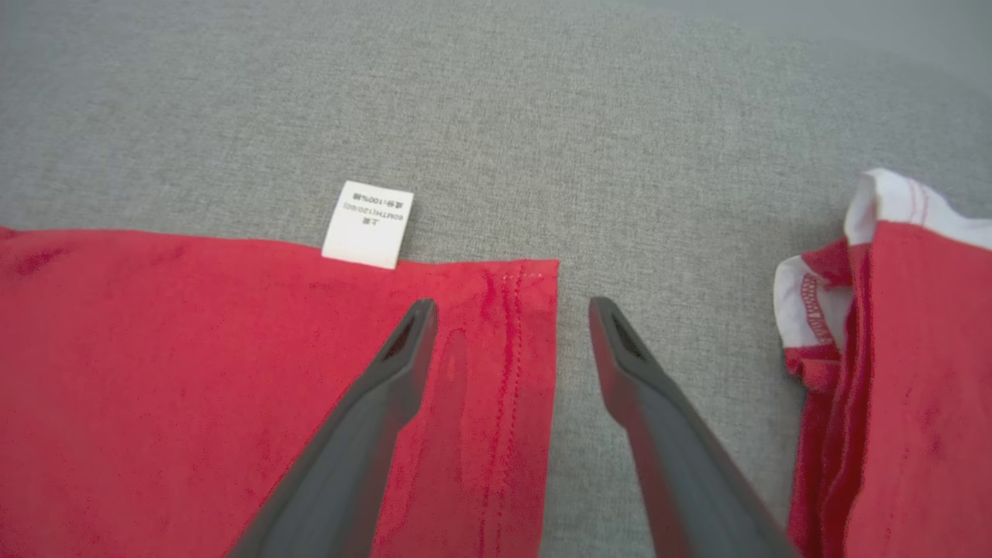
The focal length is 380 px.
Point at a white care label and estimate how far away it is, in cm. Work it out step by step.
Pixel: (368, 225)
Edges: (359, 263), (375, 186)
Apparent size = √((375 - 359)² + (263 - 186)²) = 79 px
Real size ≈ 3.1 cm
Distance from the camera = focal length × real size / apparent size = 380 × 3.1 / 79 = 14.9 cm
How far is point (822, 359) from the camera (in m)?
0.123
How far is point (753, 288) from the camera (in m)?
0.145
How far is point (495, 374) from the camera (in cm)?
13.0
